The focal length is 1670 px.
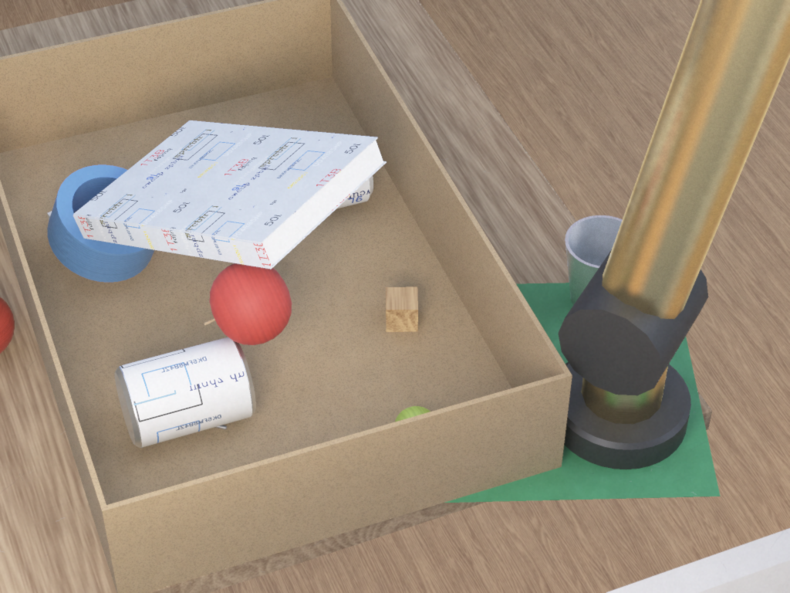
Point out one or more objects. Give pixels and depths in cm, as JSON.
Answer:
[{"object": "block", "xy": [401, 310], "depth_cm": 156.8}]

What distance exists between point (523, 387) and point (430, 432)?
0.086 m

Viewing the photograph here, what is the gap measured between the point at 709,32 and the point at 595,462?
0.455 m

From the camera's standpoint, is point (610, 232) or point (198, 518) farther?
point (610, 232)

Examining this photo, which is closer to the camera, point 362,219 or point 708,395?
point 362,219

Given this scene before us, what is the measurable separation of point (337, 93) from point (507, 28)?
66.96 inches

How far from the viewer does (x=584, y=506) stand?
2.604m

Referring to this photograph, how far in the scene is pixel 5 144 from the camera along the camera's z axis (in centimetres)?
176.5

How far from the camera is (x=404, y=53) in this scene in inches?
74.88

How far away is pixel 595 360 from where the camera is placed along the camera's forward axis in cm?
140.5

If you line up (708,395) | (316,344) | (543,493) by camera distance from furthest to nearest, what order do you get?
(708,395) → (316,344) → (543,493)

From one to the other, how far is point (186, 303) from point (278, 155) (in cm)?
18.5

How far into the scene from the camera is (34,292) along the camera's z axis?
145.8 cm

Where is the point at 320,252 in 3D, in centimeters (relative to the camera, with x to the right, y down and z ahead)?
(-7.4, -4.4, 166.6)

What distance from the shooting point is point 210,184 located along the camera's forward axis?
59.96 inches

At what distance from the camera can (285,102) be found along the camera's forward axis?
72.18 inches

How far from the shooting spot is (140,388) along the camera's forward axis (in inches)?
56.52

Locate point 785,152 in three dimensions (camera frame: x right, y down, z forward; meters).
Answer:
(0.750, -0.276, 3.208)
